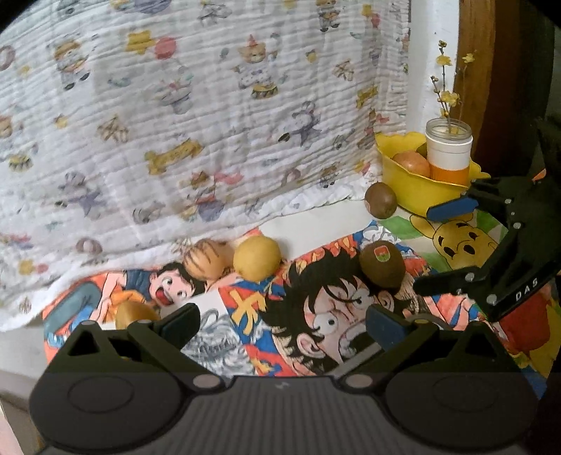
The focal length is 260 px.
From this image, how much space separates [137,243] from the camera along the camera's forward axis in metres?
0.319

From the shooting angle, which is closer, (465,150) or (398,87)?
(465,150)

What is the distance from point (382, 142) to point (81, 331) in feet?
1.668

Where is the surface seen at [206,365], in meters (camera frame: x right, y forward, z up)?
(-0.082, 0.248, -0.132)

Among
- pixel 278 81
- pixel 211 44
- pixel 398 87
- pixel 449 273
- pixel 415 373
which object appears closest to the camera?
pixel 415 373

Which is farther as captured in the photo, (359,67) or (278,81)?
(359,67)

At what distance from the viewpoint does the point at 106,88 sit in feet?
0.613

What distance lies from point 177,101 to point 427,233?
418 mm

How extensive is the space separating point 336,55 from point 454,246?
13.93 inches

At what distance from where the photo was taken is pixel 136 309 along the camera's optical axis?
242 mm

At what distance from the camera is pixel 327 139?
37.7 centimetres

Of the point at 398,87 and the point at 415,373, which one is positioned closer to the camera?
the point at 415,373

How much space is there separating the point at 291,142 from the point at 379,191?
165mm

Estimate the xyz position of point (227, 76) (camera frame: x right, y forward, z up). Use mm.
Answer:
(-65, 251, 193)

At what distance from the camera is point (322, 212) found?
43.5 centimetres

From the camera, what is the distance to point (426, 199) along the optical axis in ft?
1.223

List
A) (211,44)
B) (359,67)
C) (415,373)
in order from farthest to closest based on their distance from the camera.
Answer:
(359,67), (211,44), (415,373)

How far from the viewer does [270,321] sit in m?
0.290

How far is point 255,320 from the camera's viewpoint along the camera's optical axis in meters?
0.291

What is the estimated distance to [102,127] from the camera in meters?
0.210

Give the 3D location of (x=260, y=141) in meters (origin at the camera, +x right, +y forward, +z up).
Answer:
(-0.030, 0.327, 0.135)

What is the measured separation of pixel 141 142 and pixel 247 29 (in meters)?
0.179

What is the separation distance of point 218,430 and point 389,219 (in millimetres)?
432
